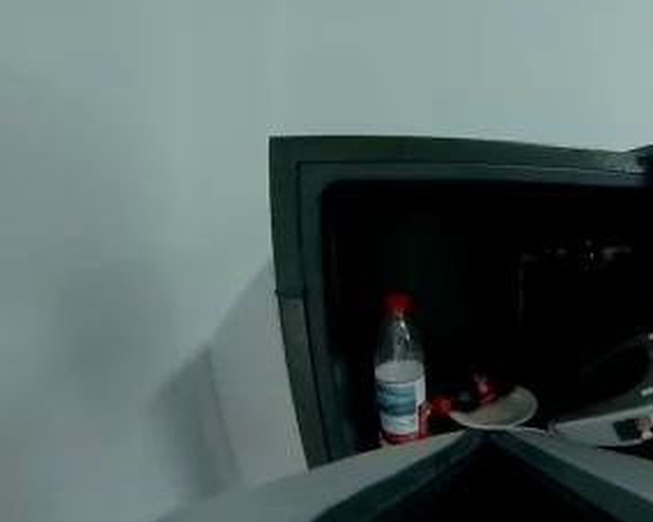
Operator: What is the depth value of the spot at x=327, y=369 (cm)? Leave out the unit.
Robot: 24.2
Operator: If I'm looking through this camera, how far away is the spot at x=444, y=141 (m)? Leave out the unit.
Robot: 0.197
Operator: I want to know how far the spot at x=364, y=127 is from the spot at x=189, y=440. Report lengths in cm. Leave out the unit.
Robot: 52.7
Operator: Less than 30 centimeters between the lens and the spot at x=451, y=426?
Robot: Nope.
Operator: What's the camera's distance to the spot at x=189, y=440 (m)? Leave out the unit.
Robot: 0.531
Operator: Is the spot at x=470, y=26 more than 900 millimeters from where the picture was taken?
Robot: Nope.
